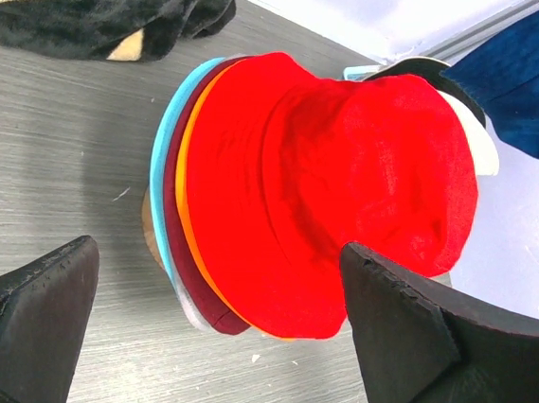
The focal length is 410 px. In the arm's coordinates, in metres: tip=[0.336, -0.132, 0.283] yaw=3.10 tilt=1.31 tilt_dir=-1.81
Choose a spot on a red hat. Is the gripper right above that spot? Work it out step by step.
Red hat: at (331, 164)
Spot straight below the gripper: (37, 312)
Error right in the picture ~ 0.103 m
Error up in the picture ~ 0.074 m
Picture right, in the arm's axes = (cos(yaw), sin(yaw)) = (cos(3.10), sin(3.10)) = (-0.999, 0.042)
Picture up, in the arm's axes = (-sin(yaw), cos(yaw)) = (-0.042, -0.999)
Move = error right * picture right + error up * picture up = 0.103 * (-0.999, 0.042) + 0.074 * (-0.042, -0.999) = (-0.106, -0.070) m
New position = tip + move = (0.336, -0.132) + (-0.106, -0.070) = (0.230, -0.202) m
Distance to move = sqrt((-0.106)**2 + (-0.070)**2) = 0.127 m
Lined up (within 0.02 m)? 0.127 >= 0.02, so no
